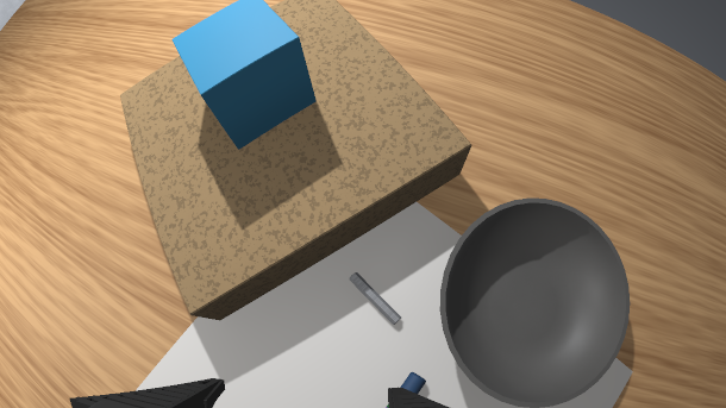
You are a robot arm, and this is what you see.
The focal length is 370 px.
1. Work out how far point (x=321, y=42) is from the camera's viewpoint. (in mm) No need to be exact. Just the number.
244
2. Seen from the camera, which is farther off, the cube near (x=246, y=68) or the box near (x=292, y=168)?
box
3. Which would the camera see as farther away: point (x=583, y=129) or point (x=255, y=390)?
point (x=583, y=129)
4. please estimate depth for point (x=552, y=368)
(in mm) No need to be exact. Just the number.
188
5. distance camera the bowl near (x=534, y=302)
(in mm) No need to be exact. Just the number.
210
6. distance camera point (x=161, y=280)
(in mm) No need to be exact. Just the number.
233
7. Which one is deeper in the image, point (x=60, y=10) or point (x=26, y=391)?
point (x=60, y=10)
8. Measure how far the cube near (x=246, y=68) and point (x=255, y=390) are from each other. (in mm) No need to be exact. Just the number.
186
